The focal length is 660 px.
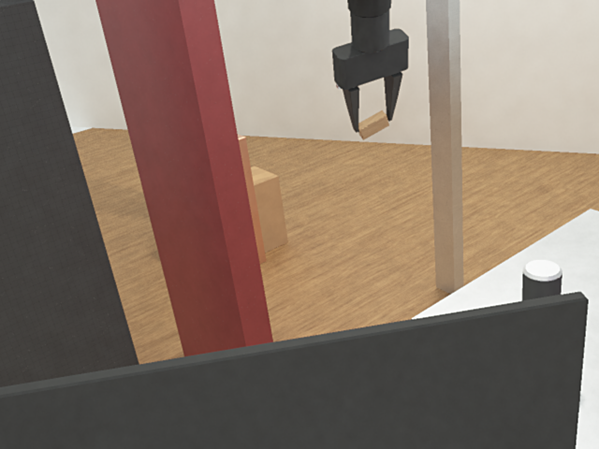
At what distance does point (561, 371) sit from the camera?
34.3cm

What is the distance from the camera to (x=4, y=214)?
5.104 ft

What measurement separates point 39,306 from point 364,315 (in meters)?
1.079

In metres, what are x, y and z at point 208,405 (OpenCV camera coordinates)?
(-0.045, 0.090, 0.329)

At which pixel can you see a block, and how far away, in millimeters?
[372, 124], 1151 millimeters

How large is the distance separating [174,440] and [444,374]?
14.1cm

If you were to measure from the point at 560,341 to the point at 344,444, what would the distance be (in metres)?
0.124

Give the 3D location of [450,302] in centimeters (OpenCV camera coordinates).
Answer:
(25.3, 13.1, 109.5)

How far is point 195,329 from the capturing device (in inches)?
79.49

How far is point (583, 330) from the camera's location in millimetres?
332

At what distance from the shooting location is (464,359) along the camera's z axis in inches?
13.10

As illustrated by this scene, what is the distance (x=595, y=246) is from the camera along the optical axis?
1.197 meters

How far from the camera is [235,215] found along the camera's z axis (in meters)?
1.597

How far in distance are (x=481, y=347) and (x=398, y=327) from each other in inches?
1.80

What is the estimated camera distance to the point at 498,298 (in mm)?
1087
